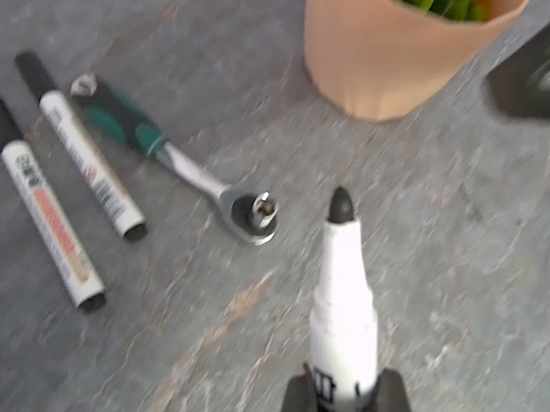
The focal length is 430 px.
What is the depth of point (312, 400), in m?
0.085
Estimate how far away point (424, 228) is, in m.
0.314
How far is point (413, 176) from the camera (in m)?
0.329
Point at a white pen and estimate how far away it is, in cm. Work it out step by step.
Location: (124, 214)
Edges: (20, 54), (140, 239)
Size in pixels = √((140 − 20)² + (239 − 54)²) = 221 px
Real size ≈ 14.0 cm
Depth = focal length × real size ÷ size in pixels = 430 × 14.0 ÷ 221 = 27.2 cm
